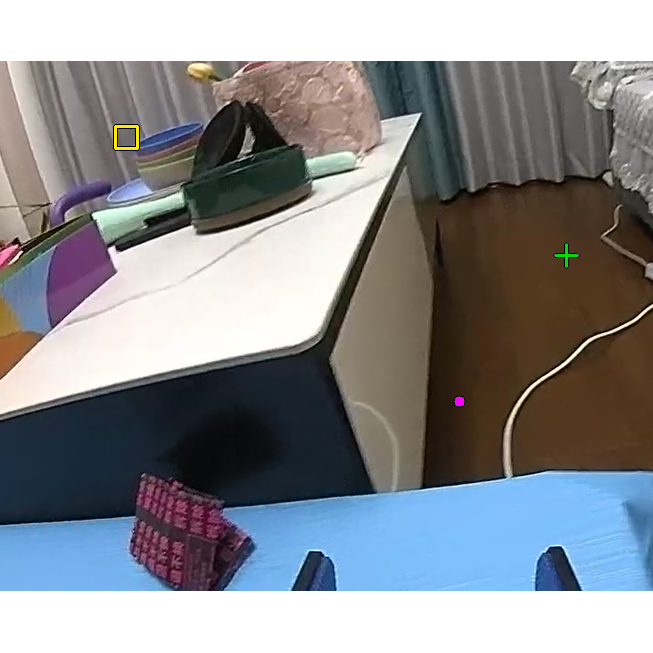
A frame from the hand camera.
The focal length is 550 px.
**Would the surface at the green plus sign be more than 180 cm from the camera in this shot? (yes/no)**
No

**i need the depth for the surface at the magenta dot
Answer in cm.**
Estimated at 87.5 cm.

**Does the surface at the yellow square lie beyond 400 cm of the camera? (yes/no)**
No

